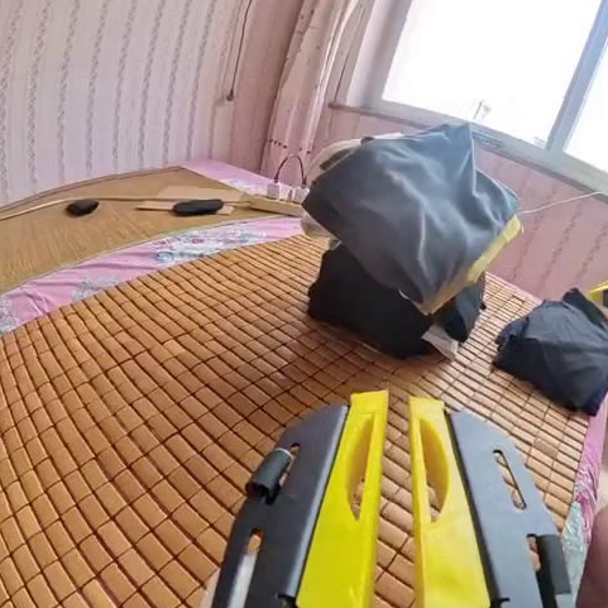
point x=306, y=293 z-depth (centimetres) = 68.8
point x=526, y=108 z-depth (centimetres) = 131.9
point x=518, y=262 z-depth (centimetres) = 137.2
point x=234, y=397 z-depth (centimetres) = 44.2
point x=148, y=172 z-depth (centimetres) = 153.3
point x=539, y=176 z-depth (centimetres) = 122.4
